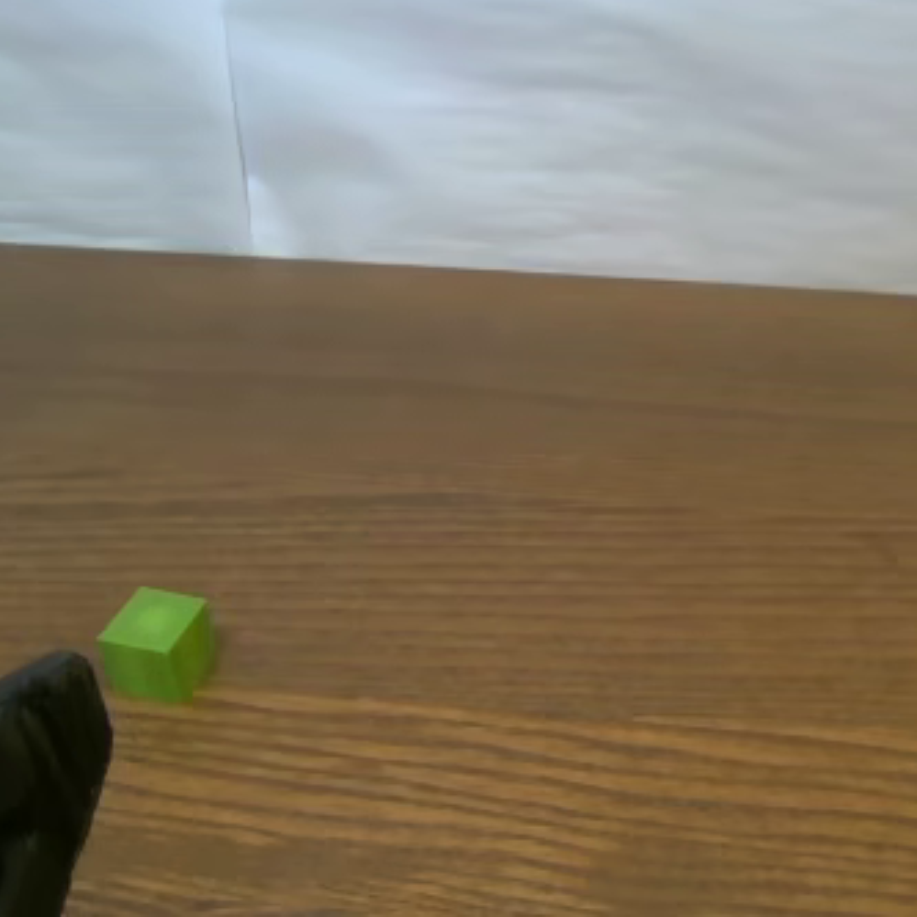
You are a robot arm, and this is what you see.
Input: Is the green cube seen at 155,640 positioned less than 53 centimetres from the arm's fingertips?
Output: yep
